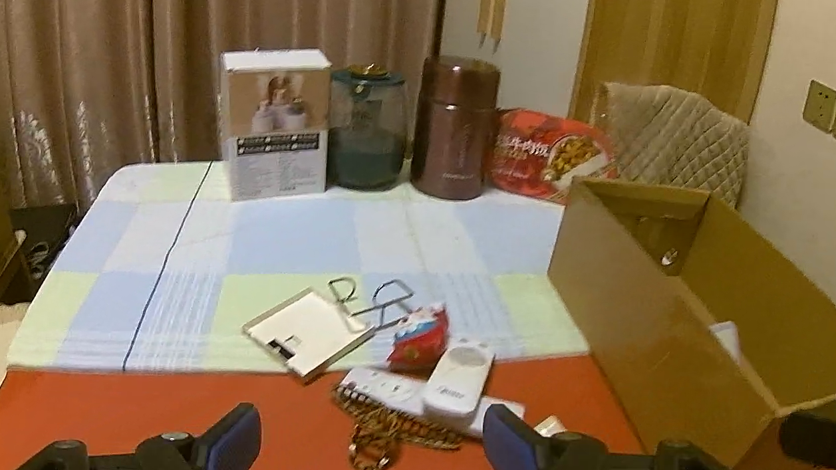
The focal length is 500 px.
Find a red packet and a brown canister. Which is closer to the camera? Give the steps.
Red packet: pixel (421, 335), depth ≈ 40.3 cm
Brown canister: pixel (457, 128), depth ≈ 64.1 cm
Depths: 40.3 < 64.1
Closer to the camera: red packet
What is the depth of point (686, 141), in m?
0.770
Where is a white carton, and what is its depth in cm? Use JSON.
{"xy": [277, 126], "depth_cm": 60.2}
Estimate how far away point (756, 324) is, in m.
0.433
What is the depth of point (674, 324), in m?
0.322
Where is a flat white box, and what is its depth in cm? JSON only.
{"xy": [307, 335], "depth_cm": 44.7}
